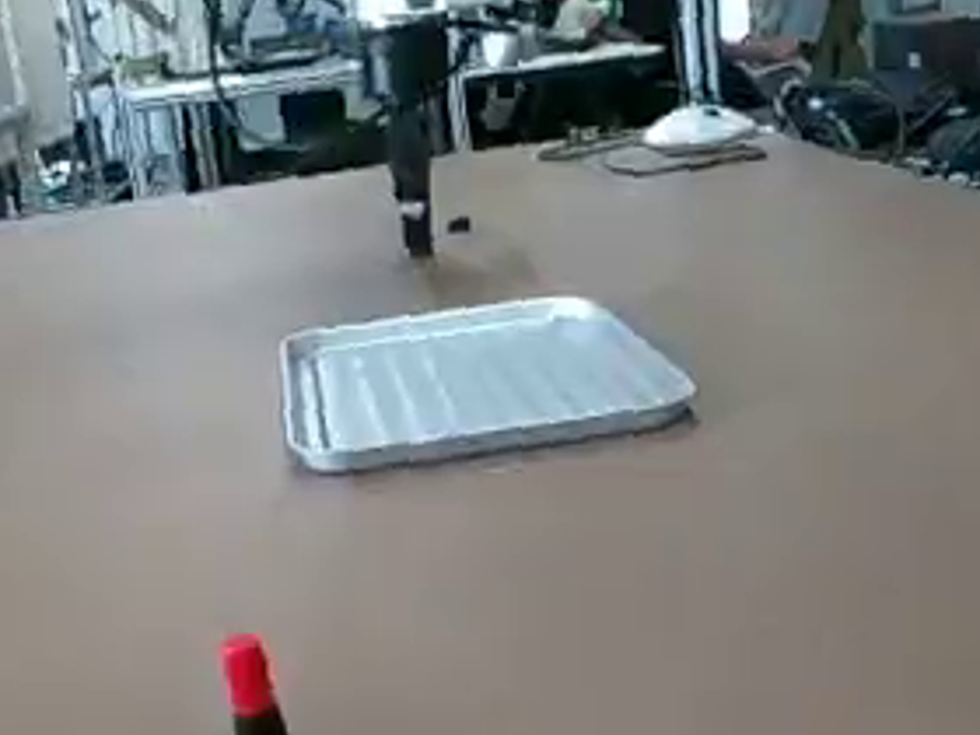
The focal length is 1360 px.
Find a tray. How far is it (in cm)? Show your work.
Location: (537, 372)
Edges: (286, 408), (664, 354)
Size in the image = √((664 - 286)² + (408 - 354)²) = 382 px
Physical size ≈ 20.2 cm
Depth = focal length · physical size / size in the image = 1360 · 20.2 / 382 = 71.9 cm
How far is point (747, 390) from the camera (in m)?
0.682
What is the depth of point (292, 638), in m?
0.472
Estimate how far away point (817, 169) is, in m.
1.342
